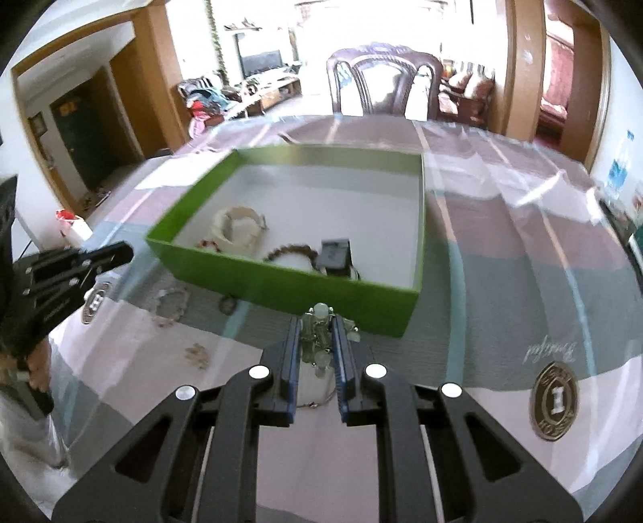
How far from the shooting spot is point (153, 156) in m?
3.141

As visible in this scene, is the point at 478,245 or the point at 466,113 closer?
the point at 478,245

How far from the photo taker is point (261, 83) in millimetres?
3250

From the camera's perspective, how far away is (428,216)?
0.290 m

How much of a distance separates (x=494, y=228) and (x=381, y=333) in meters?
0.217

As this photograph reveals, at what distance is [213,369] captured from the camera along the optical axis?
0.652 ft

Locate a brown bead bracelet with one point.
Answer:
(289, 254)

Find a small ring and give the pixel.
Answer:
(228, 304)

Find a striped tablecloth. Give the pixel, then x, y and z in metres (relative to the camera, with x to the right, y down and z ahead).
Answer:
[502, 262], at (0.216, 0.000, 0.231)

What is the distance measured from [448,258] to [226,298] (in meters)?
0.243

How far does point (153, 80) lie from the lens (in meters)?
2.009

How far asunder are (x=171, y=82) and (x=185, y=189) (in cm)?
312.2

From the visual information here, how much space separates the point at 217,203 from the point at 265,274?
0.205 m

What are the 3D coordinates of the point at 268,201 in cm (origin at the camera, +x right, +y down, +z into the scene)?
(-7.2, -8.7, 34.7)

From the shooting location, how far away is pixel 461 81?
1.965 metres

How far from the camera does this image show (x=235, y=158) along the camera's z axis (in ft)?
1.134

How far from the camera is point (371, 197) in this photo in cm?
32.4

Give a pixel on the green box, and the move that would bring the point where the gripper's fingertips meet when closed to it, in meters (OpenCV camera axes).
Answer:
(281, 282), offset (-0.028, -0.021, 0.056)

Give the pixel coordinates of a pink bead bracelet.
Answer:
(173, 306)

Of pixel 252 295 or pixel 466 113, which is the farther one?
pixel 466 113

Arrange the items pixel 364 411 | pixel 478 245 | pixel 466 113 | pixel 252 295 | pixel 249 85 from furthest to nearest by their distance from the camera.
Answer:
pixel 249 85 > pixel 466 113 > pixel 478 245 > pixel 252 295 > pixel 364 411

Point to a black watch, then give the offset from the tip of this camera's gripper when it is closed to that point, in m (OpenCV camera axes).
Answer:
[336, 258], offset (0.010, -0.039, 0.028)

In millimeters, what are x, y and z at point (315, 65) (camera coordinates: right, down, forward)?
(-58, -4118, 4005)
